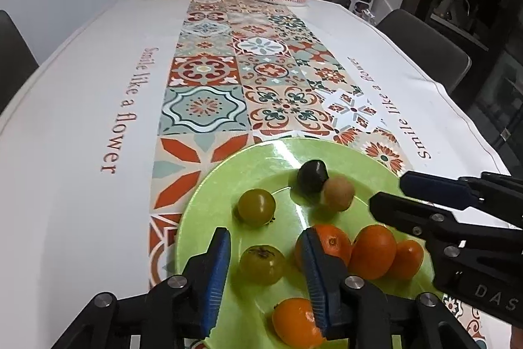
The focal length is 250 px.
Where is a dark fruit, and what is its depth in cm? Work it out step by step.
Location: (313, 174)
Endpoints: (307, 161), (316, 193)
Span in pixels = √((316 − 307)² + (193 − 161)²) = 33 px
True span ≈ 2.7 cm
Distance from the camera = focal length × true span ÷ span in pixels = 250 × 2.7 ÷ 33 = 20.5 cm
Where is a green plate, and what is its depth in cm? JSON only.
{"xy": [244, 341], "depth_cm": 12.7}
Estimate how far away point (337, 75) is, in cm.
38.7
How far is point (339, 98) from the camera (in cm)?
34.1
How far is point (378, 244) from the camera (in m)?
0.15
